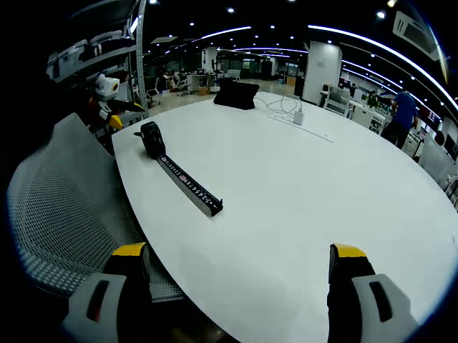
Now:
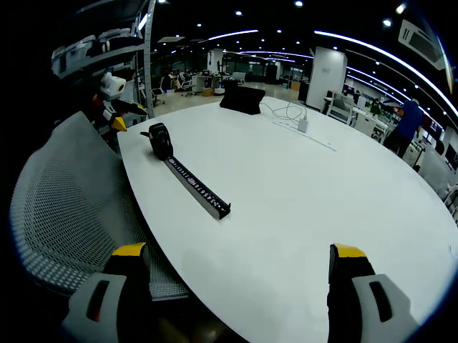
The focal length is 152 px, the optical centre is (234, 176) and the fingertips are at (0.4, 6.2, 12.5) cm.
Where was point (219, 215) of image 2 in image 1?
[211, 212]
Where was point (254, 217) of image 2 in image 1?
[248, 213]
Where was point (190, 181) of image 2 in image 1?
[182, 179]
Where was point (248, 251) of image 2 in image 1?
[243, 249]
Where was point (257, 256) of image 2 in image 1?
[253, 254]
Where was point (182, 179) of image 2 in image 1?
[173, 177]
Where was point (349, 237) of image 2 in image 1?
[348, 233]
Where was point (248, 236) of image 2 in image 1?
[242, 233]
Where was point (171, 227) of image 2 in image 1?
[163, 226]
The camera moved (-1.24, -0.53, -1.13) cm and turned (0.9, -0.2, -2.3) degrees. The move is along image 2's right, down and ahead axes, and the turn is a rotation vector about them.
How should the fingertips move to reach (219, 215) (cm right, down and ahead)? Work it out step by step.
Same point in image 1: (211, 212)
Lens distortion: small
Corrected for the turn = (211, 212) rotated by (-0.9, 0.2, 2.3) degrees = (210, 214)
Parallax in x = 210 − 219 = -9 px, too small to triangulate
Depth ≈ 24.1 cm
Right of the camera ≈ -2.4 cm
Down from the camera ≈ 6.4 cm
From the fingertips = (right, down, depth) − fingertips = (-2.4, 6.4, 24.1) − (0.4, 6.2, 12.5) = (-2.8, 0.2, 11.6) cm
Between the fingers? no
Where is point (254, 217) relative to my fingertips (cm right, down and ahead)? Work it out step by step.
Same point in image 1: (248, 213)
Lens distortion: small
Corrected for the turn = (248, 213) rotated by (-0.9, 0.2, 2.3) degrees = (247, 216)
Parallax in x = 247 − 254 = -7 px, too small to triangulate
Depth ≈ 25.3 cm
Right of the camera ≈ 3.4 cm
Down from the camera ≈ 7.2 cm
From the fingertips = (right, down, depth) − fingertips = (3.4, 7.2, 25.3) − (0.4, 6.2, 12.5) = (3.0, 1.0, 12.8) cm
Between the fingers? no
